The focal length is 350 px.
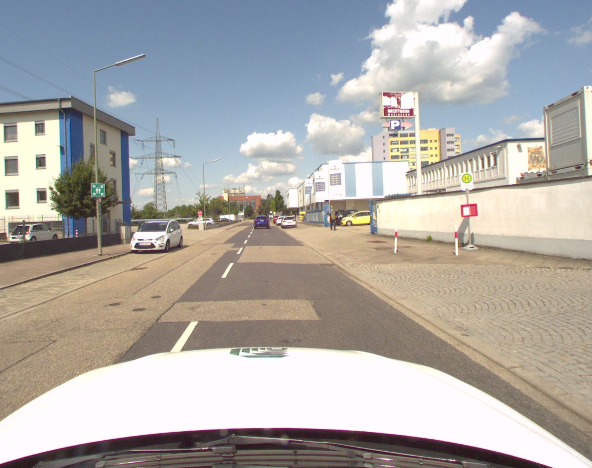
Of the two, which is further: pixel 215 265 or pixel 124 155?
pixel 124 155

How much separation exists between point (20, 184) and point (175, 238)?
70.1 feet

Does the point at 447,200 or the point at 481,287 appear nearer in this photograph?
the point at 481,287

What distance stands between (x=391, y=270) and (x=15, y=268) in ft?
40.9

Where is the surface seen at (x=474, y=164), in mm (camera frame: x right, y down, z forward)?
(20588, -8201, 44018)

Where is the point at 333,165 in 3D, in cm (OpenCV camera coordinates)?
(377, -718, 3782)

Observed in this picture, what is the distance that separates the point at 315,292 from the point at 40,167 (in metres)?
35.5

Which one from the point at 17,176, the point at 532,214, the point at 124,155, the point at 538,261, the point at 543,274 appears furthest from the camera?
the point at 124,155

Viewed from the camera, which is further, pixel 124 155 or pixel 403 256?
pixel 124 155

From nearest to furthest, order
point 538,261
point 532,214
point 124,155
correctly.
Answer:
point 538,261, point 532,214, point 124,155

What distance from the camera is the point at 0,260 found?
11.8 meters

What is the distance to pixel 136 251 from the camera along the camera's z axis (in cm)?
1617

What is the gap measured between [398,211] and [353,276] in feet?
30.9

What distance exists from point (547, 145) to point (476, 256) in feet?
27.5

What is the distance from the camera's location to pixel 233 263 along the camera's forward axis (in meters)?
12.2

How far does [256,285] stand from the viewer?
8188 mm

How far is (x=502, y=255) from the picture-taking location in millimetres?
11473

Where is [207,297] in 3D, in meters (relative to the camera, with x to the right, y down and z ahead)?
(-1.82, 1.27, 7.04)

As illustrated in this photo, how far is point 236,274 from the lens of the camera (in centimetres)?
968

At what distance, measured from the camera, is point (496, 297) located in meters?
6.72

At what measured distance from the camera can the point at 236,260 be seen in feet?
42.5

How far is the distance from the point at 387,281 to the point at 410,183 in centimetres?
5669

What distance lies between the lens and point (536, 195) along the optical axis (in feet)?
36.3
